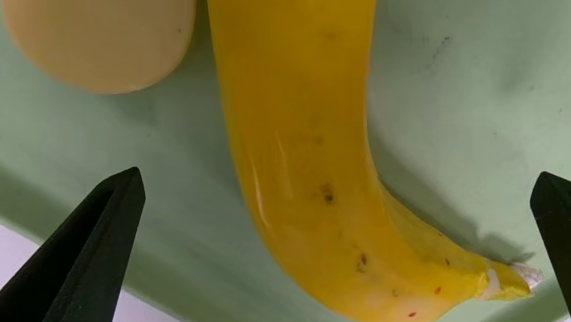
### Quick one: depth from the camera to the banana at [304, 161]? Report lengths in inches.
I'd say 4.2 in.

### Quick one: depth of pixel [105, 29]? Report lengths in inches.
I'd say 4.6 in.

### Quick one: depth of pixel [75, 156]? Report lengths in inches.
I'd say 5.6 in.

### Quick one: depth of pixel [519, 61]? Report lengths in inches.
I'd say 5.4 in.

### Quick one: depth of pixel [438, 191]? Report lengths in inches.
I'd say 6.2 in.

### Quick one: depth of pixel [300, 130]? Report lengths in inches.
I'd say 4.0 in.

